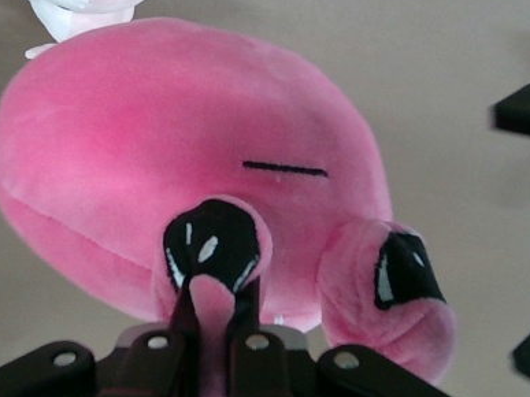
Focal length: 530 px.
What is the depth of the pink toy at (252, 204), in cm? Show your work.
Actual size ≈ 11.1 cm
Edge pixels: (130, 314), (356, 111)
Size in the image = √((356 − 130)² + (314 − 111)²) = 304 px
Depth = focal length × actual size ÷ size in the image = 530 × 11.1 ÷ 304 = 19.4 cm
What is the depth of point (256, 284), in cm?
14.7
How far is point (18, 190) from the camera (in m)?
0.20
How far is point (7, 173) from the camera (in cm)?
19.8
